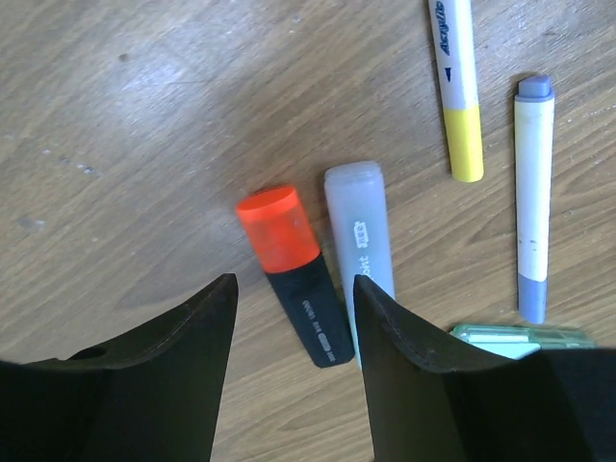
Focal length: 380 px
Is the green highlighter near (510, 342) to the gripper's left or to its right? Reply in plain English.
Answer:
Compared with the jaws, the green highlighter near (510, 342) is off to the right.
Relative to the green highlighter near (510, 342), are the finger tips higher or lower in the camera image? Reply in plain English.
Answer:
The finger tips are higher in the camera image.
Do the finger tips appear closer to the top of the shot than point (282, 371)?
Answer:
Yes.
